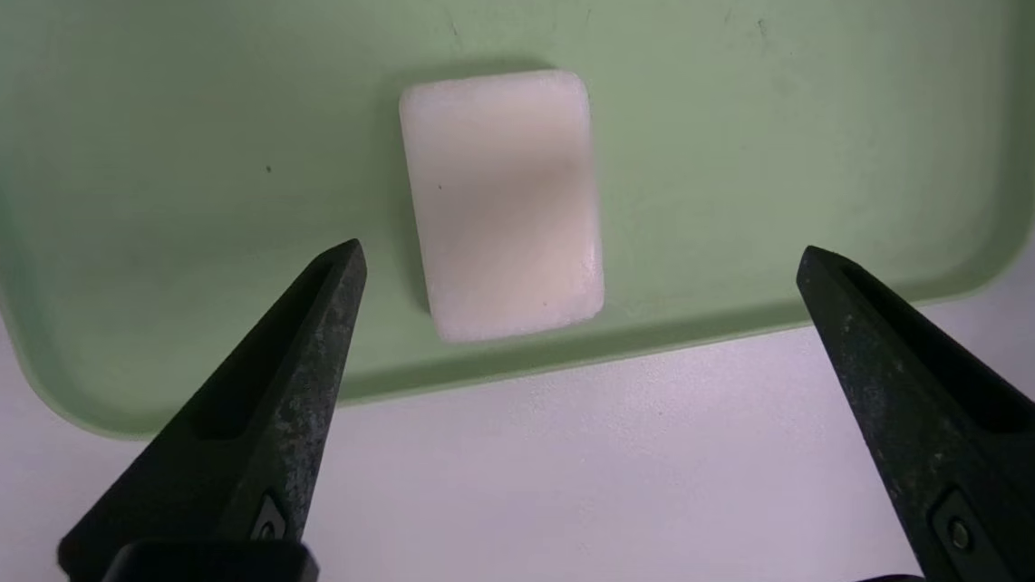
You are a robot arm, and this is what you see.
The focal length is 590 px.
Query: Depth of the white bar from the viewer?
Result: 0.185m
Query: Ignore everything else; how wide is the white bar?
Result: 0.059m
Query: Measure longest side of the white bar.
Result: 0.084m
